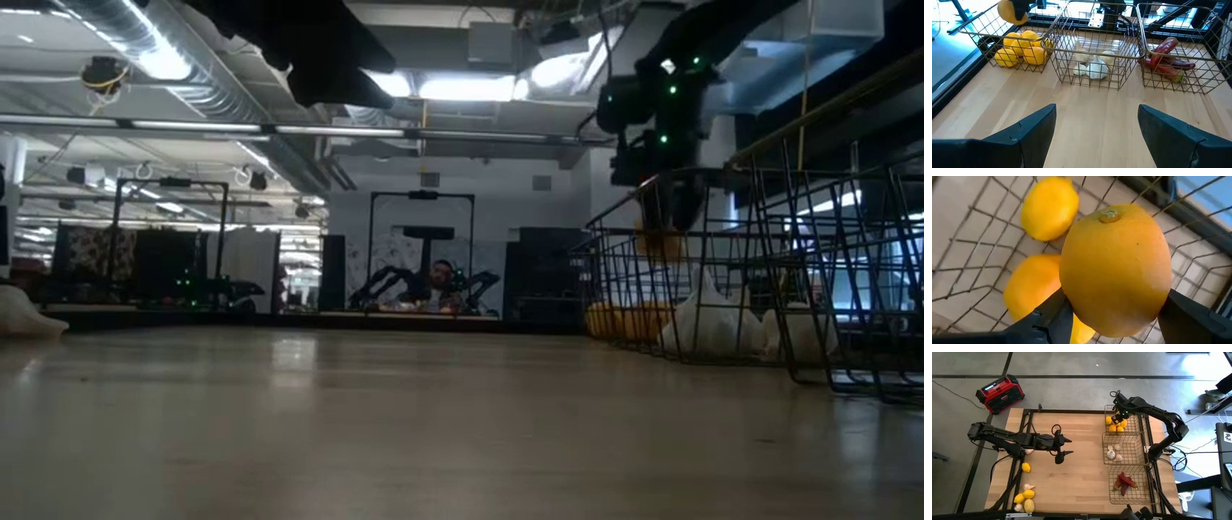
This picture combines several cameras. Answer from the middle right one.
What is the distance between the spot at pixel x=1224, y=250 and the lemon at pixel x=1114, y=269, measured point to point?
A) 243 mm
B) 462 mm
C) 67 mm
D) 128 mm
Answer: A
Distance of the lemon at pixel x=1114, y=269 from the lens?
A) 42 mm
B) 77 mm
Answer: B
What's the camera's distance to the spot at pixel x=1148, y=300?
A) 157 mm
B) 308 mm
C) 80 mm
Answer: C
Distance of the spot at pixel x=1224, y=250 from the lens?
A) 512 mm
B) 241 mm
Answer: B
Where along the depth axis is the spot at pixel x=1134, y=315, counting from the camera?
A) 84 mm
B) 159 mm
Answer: A
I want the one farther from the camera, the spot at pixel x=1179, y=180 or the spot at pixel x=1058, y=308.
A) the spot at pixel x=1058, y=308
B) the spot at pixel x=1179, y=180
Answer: B
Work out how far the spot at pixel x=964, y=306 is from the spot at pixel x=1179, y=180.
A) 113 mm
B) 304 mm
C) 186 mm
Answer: B
